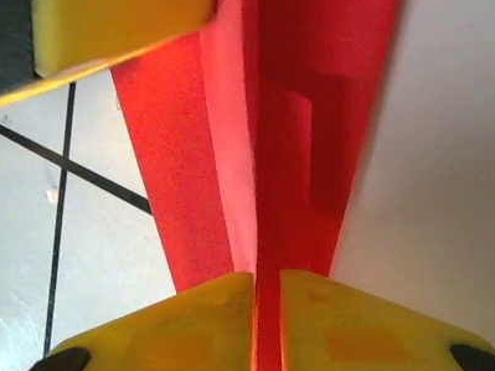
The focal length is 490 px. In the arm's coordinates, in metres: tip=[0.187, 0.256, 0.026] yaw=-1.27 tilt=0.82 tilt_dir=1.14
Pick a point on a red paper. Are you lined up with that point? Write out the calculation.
Red paper: at (248, 111)
Spot straight below the gripper: (313, 276)
Gap right in the image: about -0.011 m
Gap up in the image: about 0.036 m
Image right, in the arm's axes = (cos(yaw), sin(yaw)) = (cos(-1.27), sin(-1.27)) = (0.296, -0.955)
Image up, in the arm's axes = (-sin(yaw), cos(yaw)) = (0.955, 0.296)
Move = gap right * image right + gap up * image up = -0.011 * (0.296, -0.955) + 0.036 * (0.955, 0.296) = (0.031, 0.021) m
Target = tip + move = (0.187, 0.256) + (0.031, 0.021) = (0.218, 0.277) m
Length of the move = sqrt(0.031^2 + 0.021^2) = 0.037 m
Lined up (within 0.02 m)? 0.037 >= 0.02, so no
